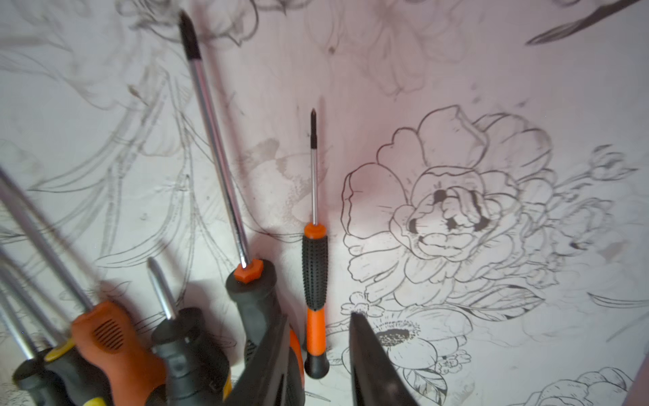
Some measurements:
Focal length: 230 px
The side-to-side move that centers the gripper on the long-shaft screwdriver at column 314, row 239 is 0.3 cm to the left.
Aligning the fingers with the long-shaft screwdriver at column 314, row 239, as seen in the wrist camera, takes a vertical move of 2.3 cm up.
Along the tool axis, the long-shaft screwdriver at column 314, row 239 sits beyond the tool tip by 2.8 cm.
